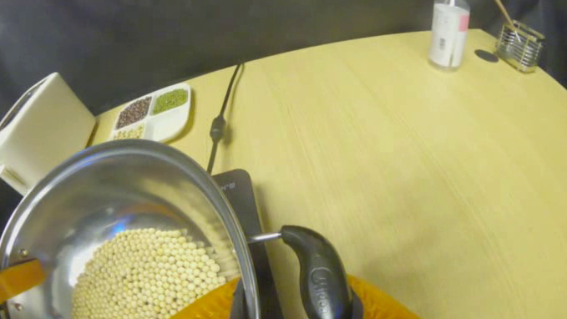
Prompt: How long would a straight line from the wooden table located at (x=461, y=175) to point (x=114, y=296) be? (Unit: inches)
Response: 15.6 in or so.

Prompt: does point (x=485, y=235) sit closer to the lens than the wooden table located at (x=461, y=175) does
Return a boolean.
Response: true

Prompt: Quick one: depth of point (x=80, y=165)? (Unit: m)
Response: About 0.198 m from the camera.

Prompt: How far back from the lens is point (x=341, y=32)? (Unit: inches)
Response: 18.9 in.

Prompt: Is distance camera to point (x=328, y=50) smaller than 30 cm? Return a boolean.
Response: false

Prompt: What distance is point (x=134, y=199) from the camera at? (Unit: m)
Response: That's 0.223 m.

